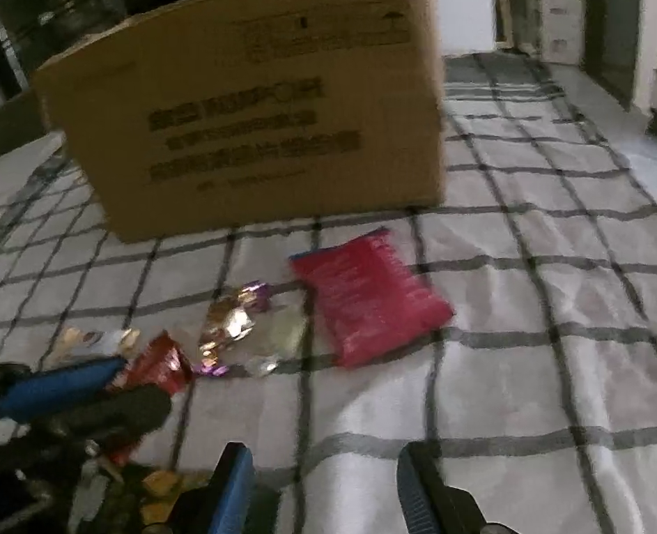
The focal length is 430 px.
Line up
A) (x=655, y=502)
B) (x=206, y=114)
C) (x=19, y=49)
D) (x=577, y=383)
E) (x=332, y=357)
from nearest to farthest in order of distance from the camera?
(x=655, y=502) → (x=577, y=383) → (x=332, y=357) → (x=206, y=114) → (x=19, y=49)

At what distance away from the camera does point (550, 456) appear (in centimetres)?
13.5

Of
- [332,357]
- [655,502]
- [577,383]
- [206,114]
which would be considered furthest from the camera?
[206,114]

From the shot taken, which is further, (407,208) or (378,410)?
(407,208)

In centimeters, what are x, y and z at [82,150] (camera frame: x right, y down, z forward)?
(-15.5, -8.1, 23.7)

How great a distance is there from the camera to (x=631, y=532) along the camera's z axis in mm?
103

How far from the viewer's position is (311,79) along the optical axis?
0.679ft

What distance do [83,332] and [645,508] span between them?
0.30 meters

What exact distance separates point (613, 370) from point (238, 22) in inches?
9.33

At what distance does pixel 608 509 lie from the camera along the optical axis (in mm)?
113

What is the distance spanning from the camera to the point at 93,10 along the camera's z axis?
130.1 centimetres

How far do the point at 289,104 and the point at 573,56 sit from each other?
3531mm

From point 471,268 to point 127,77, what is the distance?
0.701 ft

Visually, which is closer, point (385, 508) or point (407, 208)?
point (385, 508)

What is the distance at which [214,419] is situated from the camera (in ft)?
0.57

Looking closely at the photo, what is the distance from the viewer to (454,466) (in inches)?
5.57

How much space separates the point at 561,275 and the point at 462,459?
0.12 m

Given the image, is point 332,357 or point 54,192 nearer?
point 332,357

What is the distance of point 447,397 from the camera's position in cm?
16.4

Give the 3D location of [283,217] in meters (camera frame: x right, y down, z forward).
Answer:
(-0.028, -0.032, 0.273)

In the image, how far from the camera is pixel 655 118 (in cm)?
172.1

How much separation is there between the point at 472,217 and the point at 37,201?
0.48 meters

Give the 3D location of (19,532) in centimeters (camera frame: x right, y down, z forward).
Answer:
(-6.8, 5.4, 6.1)
